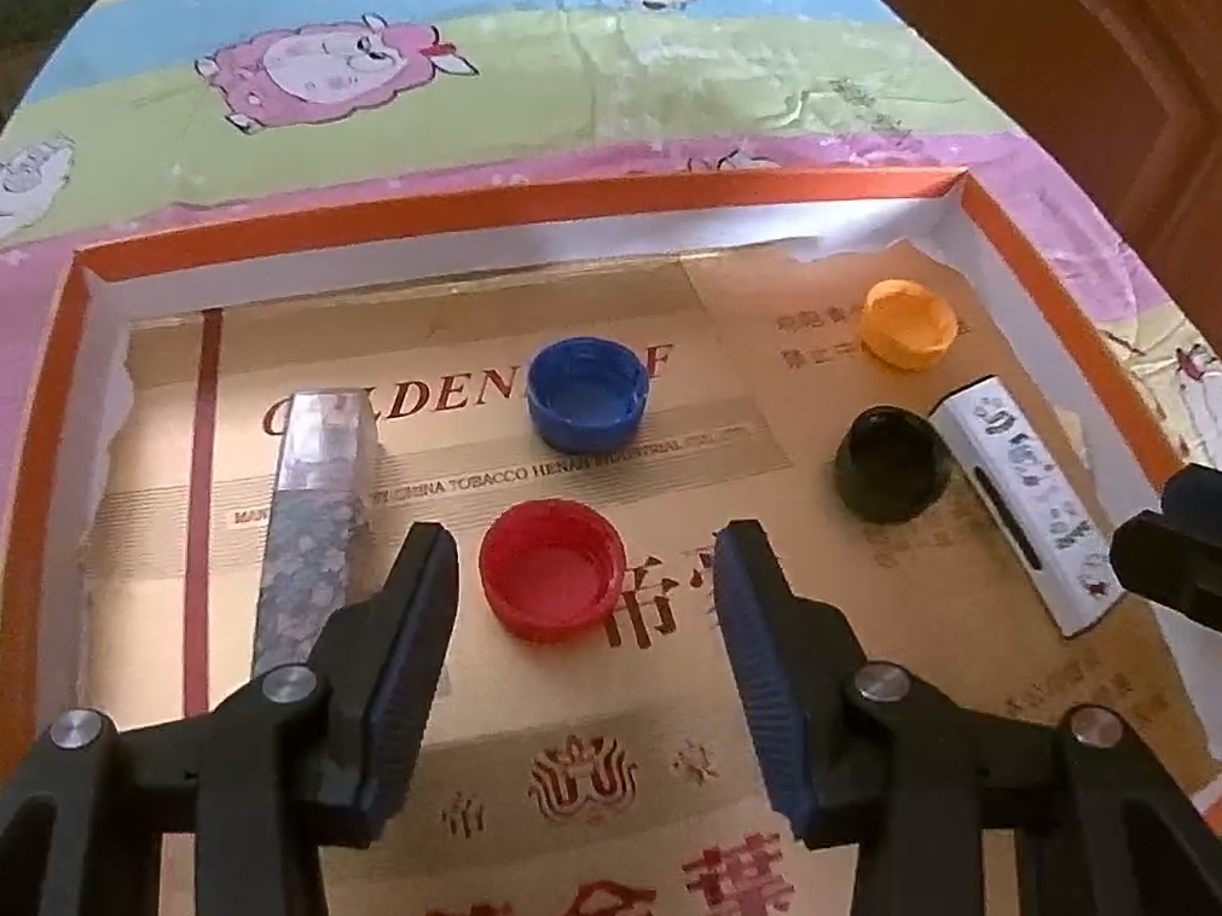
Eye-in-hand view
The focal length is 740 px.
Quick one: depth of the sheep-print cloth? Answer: about 0.313 m
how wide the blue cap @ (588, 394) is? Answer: about 0.030 m
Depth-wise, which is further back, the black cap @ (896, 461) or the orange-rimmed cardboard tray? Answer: the black cap
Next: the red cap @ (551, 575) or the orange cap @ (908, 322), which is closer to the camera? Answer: the red cap
